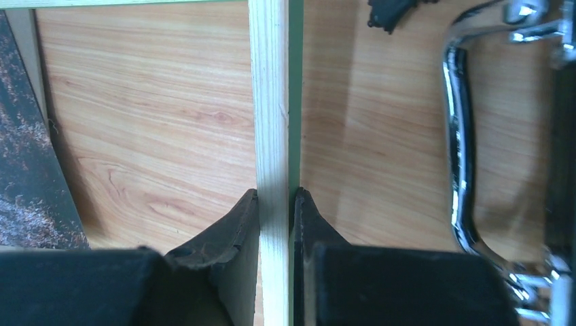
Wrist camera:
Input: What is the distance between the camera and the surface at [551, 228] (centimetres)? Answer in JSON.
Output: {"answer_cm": 10.1}
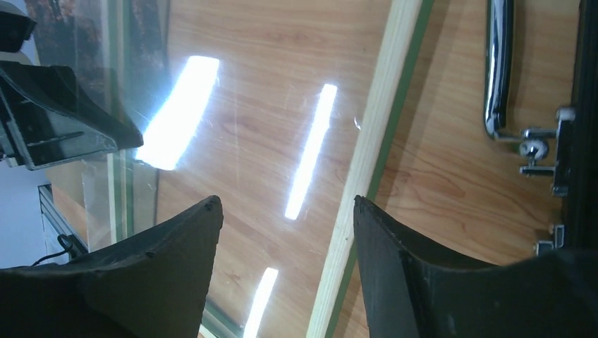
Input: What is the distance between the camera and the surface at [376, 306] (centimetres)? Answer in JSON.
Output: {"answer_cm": 10.2}
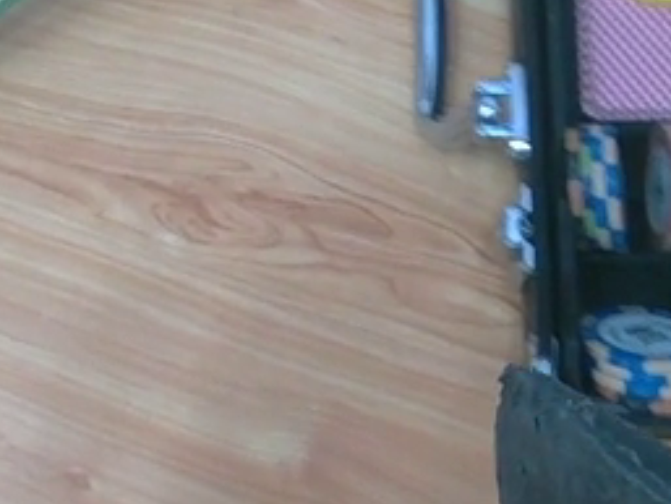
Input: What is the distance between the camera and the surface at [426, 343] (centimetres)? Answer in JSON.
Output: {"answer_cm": 37.5}
